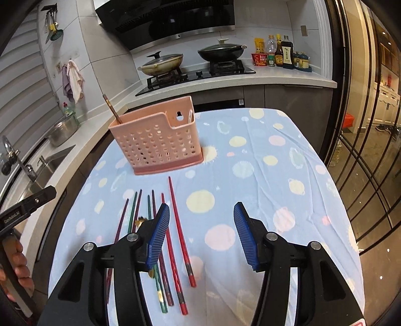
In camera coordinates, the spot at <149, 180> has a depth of 35.6 cm.
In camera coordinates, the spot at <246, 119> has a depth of 46.3 cm.
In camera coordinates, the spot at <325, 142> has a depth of 91.1 cm.
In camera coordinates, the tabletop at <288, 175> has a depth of 28.6 cm.
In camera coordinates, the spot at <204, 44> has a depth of 97.6 cm.
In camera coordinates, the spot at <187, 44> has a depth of 97.8 cm.
